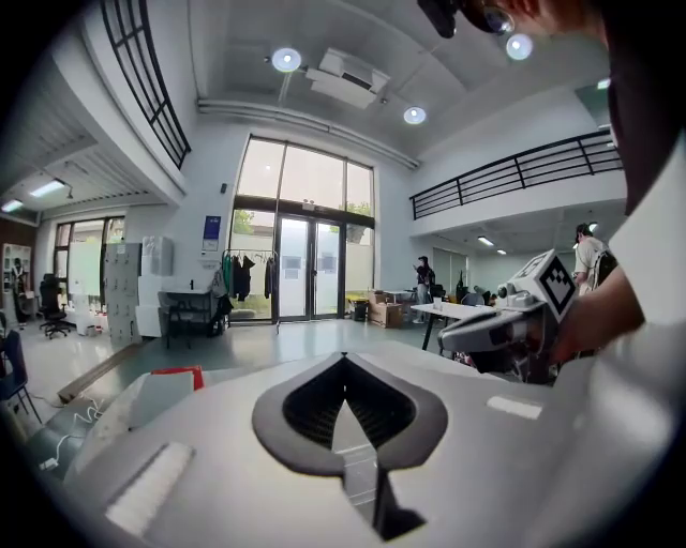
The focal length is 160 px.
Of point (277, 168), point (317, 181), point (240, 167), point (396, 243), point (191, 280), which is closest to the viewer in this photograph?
point (191, 280)

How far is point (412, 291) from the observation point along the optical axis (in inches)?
158.09

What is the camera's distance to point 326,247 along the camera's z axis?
3.84 meters

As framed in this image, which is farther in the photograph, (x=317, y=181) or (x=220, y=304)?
(x=317, y=181)

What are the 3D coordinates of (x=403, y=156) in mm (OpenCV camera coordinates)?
(1819, -3492, 4048)

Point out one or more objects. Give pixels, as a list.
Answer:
- book (161, 391)

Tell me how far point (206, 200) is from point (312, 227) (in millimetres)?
2299

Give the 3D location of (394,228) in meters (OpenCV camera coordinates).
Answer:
(1.483, -1.274, 4.370)

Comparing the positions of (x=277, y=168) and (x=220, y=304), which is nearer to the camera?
(x=220, y=304)

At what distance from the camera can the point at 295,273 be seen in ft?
11.50

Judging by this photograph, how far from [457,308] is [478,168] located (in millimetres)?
3630

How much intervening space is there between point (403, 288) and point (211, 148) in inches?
231.87

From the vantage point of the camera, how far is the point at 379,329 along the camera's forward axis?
130.51 inches

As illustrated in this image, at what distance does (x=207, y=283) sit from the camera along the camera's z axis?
2.44 metres

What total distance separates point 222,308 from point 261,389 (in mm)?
2793

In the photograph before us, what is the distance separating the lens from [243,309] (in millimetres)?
3079

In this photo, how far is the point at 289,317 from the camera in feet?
11.29

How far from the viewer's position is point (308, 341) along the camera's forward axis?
2536 millimetres
